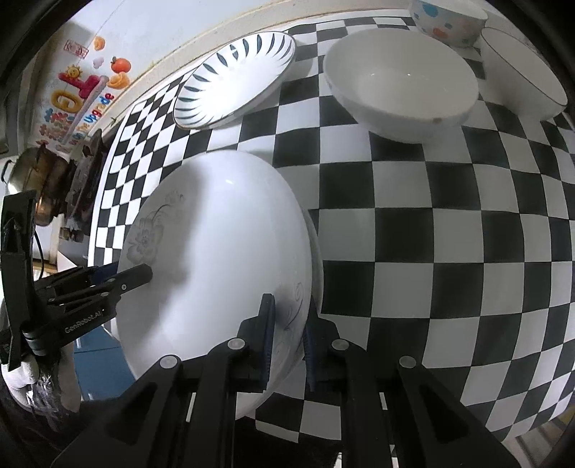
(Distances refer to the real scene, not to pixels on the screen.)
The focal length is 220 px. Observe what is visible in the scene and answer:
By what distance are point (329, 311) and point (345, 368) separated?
0.097 metres

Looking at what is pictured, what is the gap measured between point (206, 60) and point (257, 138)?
213mm

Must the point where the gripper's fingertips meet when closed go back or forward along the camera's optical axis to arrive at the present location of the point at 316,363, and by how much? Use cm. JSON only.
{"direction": "back", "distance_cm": 6.0}

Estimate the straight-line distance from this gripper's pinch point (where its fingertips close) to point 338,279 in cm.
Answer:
4.8

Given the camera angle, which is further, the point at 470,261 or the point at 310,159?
the point at 310,159

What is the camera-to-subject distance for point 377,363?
2.64 inches

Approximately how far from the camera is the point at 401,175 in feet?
0.497

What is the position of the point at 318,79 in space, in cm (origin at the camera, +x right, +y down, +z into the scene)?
(3.0, -17.5, 19.0)

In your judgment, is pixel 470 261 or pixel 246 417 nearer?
pixel 470 261

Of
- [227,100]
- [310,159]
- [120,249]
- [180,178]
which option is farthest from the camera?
[120,249]

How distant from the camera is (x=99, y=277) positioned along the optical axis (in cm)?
16.9

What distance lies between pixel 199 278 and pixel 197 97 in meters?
0.269

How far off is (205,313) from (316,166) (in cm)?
14.9

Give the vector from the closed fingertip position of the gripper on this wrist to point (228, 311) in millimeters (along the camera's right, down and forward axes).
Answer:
(-46, 12, 22)

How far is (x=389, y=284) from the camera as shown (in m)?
0.146

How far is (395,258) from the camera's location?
147 millimetres

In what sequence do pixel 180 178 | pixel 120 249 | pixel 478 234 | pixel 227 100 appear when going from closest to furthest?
1. pixel 478 234
2. pixel 180 178
3. pixel 227 100
4. pixel 120 249

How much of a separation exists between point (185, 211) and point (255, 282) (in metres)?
0.088

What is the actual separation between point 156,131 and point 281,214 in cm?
33.5

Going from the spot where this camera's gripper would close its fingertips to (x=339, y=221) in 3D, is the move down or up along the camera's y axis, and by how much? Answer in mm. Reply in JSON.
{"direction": "up", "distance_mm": 54}

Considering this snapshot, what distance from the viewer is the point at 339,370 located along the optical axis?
66mm

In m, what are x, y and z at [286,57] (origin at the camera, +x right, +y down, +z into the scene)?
(-0.005, -0.234, 0.209)

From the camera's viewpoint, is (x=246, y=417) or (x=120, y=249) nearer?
(x=246, y=417)

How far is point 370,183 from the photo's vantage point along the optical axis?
0.160m

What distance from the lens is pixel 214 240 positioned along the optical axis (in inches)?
6.43

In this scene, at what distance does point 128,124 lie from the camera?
357 millimetres

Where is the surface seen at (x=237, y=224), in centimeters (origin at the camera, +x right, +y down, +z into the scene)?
(-3.8, -1.4, 15.4)
